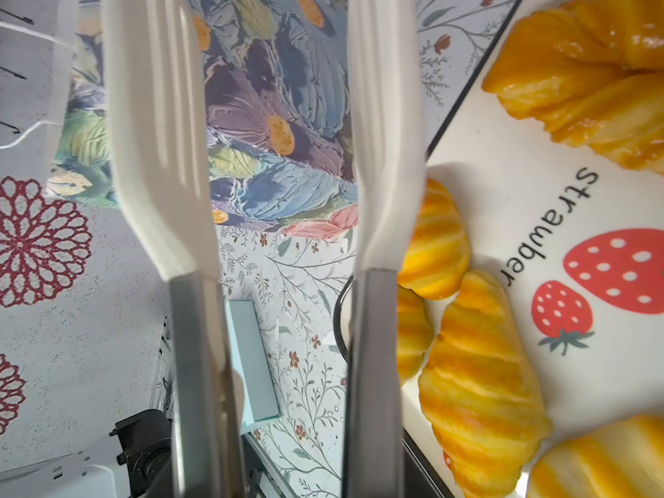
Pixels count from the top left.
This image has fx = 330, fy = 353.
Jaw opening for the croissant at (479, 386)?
~7.6 centimeters

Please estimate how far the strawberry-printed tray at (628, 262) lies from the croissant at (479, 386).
~11.1 centimeters

